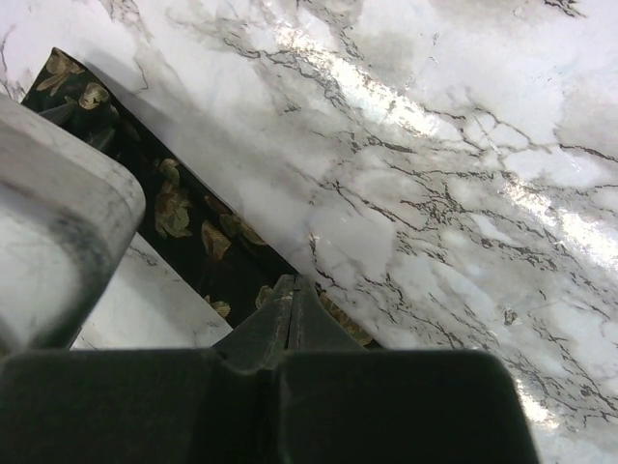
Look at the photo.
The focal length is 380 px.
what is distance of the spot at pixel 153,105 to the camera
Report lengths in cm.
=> That's 20 cm.
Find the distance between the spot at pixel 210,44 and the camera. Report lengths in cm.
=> 18 cm from the camera.
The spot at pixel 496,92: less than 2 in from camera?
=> no
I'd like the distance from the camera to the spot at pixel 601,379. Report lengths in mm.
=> Roughly 151 mm.
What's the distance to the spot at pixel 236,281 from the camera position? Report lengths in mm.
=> It's 190 mm away.
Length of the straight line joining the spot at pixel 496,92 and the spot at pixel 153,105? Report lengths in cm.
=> Best guess: 17 cm.
